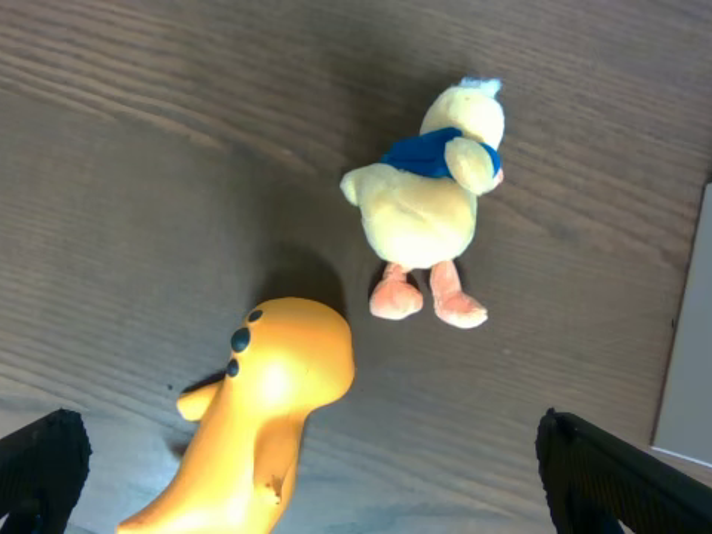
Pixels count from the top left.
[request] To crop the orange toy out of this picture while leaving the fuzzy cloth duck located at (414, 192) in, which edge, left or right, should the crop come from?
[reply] left
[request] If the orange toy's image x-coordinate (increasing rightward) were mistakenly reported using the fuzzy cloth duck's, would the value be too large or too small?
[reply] too large
